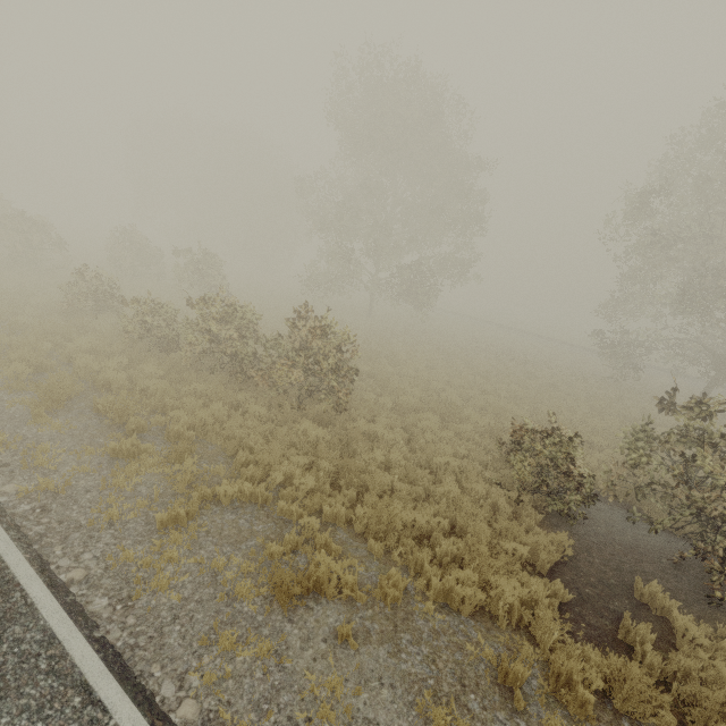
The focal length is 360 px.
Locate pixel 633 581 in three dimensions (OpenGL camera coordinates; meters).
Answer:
(5.27, -4.25, -7.07)

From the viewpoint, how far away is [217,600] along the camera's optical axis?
4.74 meters

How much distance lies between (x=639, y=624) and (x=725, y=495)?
316cm

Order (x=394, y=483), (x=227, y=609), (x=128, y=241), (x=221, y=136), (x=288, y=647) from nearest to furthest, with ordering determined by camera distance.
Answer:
(x=288, y=647) → (x=227, y=609) → (x=394, y=483) → (x=128, y=241) → (x=221, y=136)

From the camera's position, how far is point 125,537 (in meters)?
5.41

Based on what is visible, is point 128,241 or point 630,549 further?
point 128,241

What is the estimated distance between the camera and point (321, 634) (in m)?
4.64

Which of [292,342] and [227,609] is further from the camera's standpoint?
[292,342]

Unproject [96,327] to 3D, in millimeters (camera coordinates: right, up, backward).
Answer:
(-9910, 1331, -13523)

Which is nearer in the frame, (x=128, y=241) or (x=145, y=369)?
(x=145, y=369)

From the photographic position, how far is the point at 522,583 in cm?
616

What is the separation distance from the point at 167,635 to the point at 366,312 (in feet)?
91.6

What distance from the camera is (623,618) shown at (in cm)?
574

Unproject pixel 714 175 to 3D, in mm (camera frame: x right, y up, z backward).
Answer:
(16442, 8792, -17000)

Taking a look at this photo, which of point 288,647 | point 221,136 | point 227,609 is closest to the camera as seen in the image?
point 288,647

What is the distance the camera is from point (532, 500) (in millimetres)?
8750

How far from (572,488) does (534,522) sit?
1154mm

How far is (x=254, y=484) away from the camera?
21.9ft

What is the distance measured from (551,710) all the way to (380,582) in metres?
2.42
